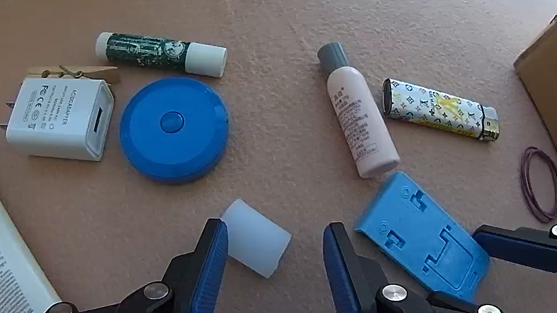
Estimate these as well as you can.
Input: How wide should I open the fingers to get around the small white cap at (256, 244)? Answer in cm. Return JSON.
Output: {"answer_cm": 2.1}
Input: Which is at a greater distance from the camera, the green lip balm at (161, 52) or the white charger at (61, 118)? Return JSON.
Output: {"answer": "green lip balm"}
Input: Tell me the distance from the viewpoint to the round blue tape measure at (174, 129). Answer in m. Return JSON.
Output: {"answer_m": 0.137}
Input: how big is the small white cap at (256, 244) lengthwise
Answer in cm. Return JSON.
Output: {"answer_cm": 3.0}
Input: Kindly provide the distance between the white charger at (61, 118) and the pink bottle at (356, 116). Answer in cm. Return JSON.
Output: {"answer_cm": 13.3}
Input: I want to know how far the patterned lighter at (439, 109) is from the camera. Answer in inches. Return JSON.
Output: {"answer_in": 6.5}
